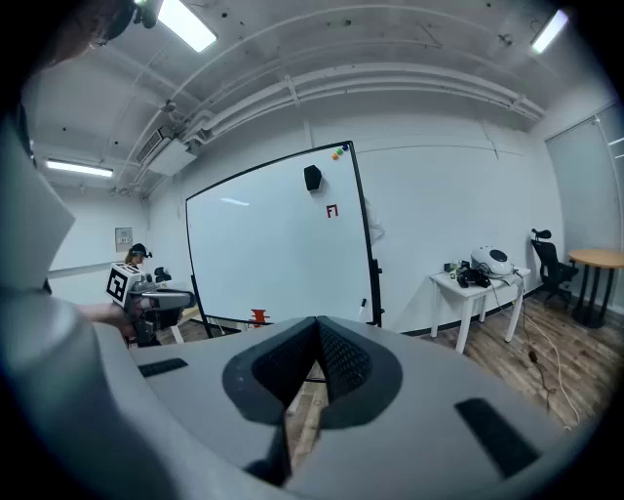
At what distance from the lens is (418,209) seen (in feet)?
4.44

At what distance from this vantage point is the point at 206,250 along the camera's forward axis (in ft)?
2.87

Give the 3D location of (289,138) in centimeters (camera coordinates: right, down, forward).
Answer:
(-32.5, -139.4, 162.5)

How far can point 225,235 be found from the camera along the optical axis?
82.4 cm

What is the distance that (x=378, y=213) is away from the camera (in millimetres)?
1460

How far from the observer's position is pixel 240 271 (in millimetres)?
815

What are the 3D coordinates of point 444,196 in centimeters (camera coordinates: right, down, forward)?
(142.6, -55.2, 126.5)

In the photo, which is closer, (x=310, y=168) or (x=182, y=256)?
(x=310, y=168)

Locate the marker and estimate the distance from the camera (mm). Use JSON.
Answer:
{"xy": [362, 307], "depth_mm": 653}

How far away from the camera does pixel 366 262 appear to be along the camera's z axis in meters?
0.65

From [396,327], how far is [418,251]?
925 millimetres

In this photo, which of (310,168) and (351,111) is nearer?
(310,168)

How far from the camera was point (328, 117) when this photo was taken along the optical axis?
4.898 ft

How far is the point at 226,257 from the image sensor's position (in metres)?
0.83

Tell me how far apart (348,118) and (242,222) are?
1.77 meters

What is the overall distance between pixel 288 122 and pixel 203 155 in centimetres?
165.1

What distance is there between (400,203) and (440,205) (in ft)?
1.56

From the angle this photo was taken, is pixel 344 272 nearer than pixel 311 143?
Yes
